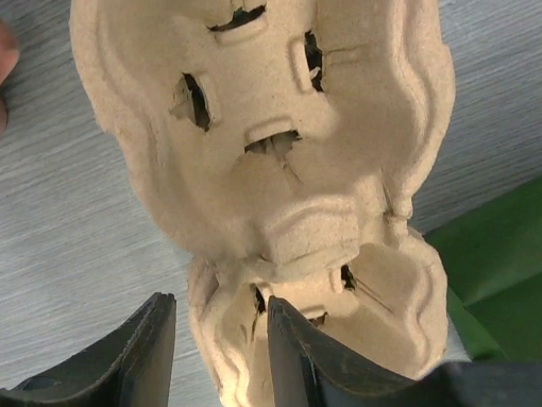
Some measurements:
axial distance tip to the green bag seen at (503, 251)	64 millimetres
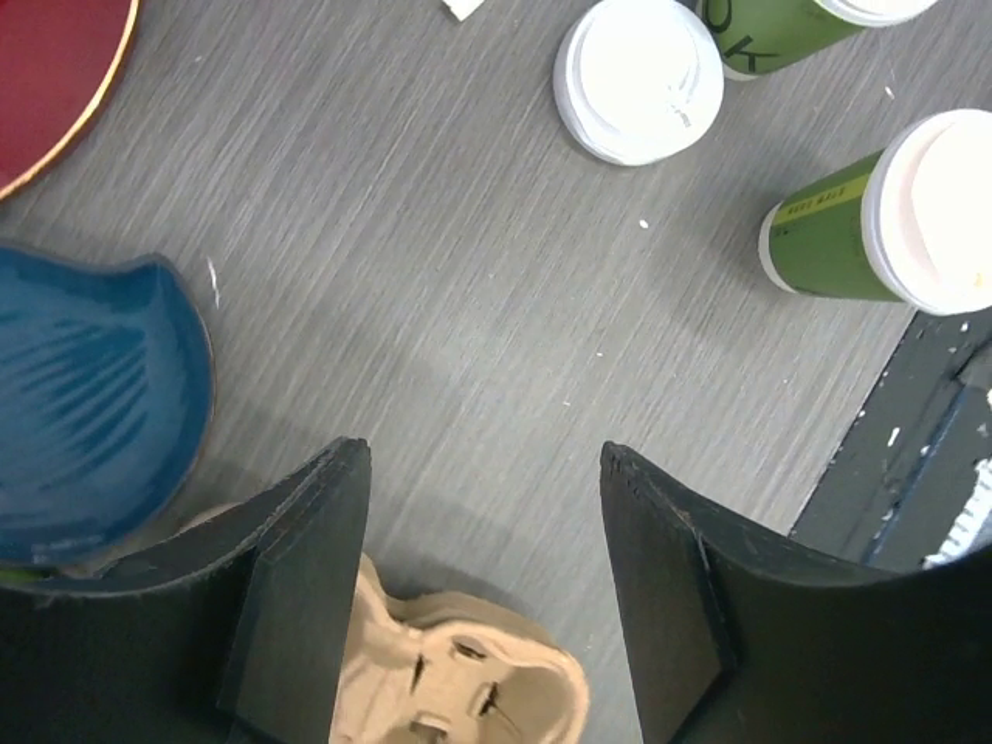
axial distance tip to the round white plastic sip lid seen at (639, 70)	245 millimetres
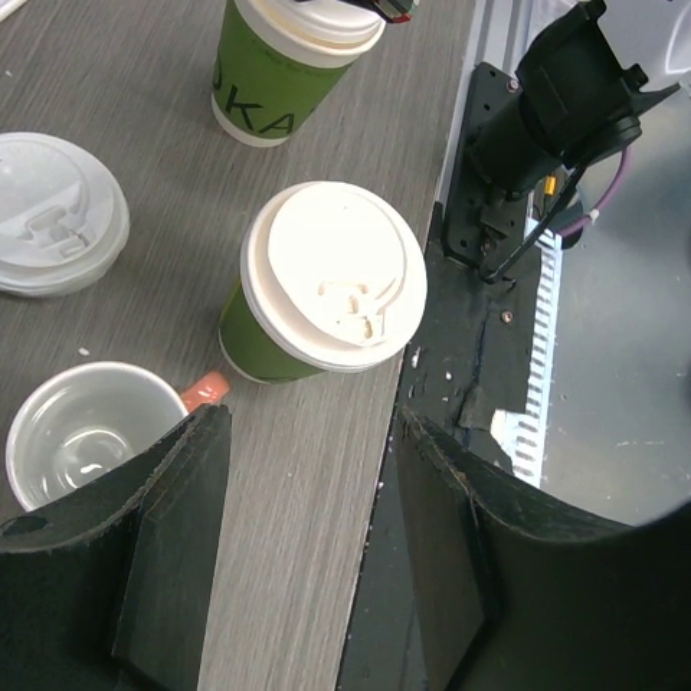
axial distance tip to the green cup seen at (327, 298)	87 millimetres
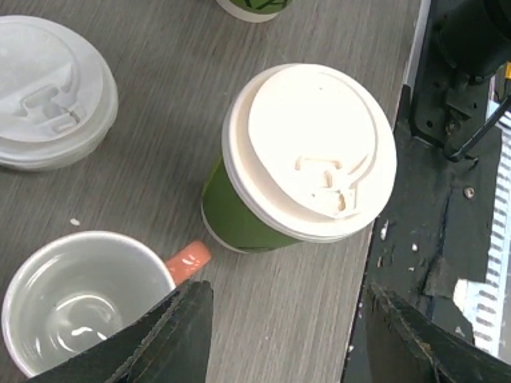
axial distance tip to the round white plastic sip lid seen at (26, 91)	157 millimetres
